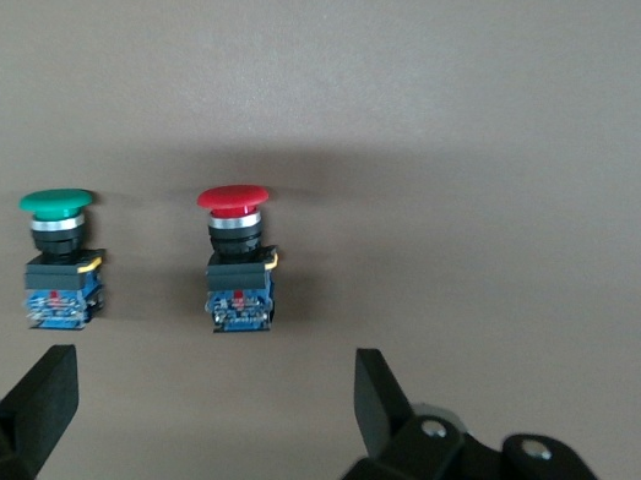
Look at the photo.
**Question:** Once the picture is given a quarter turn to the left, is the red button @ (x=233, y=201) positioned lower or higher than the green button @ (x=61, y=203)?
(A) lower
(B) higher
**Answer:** B

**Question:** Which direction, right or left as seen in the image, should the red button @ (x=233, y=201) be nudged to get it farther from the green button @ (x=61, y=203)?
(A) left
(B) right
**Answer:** B

